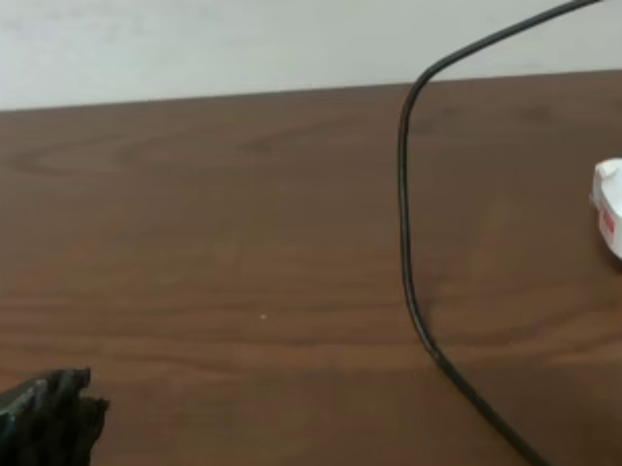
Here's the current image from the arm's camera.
Depth comparison of the point at (329, 226) and the point at (419, 440): the farther is the point at (329, 226).
Taking depth into account, the point at (308, 235) and the point at (452, 430) are 6.9 in apart.
In this image, the depth of the point at (452, 430) is roughly 11.3 in.
The point at (329, 226) and the point at (419, 440) are 6.9 in apart.
The z-distance from the camera to the point at (239, 444) is 12.0 in.
Along the optical axis, the point at (23, 62) is offset behind the point at (237, 150) by 4.0 in.
Relative to the camera, the point at (308, 235) sits at a depth of 16.9 in.
